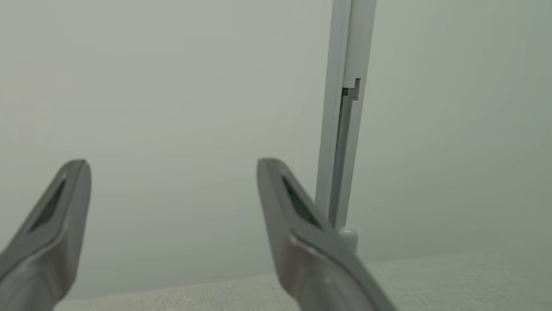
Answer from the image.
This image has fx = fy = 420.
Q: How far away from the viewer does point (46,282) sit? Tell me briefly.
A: From the lens, point (46,282) is about 0.070 meters away.
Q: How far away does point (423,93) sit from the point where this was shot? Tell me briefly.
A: Point (423,93) appears at a camera distance of 0.715 meters.
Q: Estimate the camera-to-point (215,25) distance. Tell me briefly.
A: Point (215,25) has a depth from the camera of 0.551 meters.
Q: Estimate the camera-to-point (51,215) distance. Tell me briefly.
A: Point (51,215) has a depth from the camera of 0.080 meters.
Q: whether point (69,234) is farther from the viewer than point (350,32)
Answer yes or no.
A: no
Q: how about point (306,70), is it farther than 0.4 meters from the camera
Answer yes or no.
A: yes
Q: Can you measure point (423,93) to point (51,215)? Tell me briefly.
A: The straight-line distance between point (423,93) and point (51,215) is 0.698 meters.
